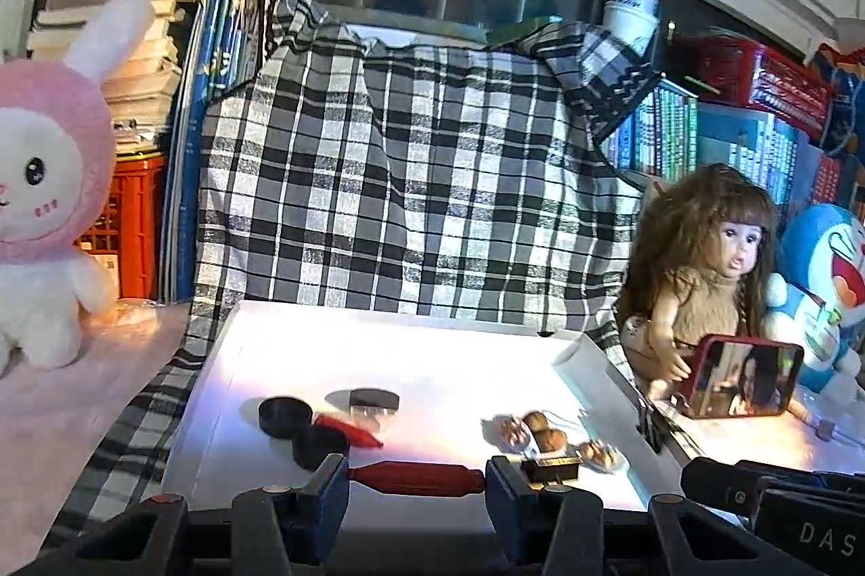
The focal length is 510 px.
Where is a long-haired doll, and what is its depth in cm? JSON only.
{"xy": [702, 259], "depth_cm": 43.4}
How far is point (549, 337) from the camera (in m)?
0.44
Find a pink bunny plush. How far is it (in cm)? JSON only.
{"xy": [18, 155], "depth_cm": 23.2}
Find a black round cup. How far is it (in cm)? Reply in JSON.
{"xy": [281, 418], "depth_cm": 29.8}
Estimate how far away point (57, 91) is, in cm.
24.3
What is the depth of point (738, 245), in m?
0.41
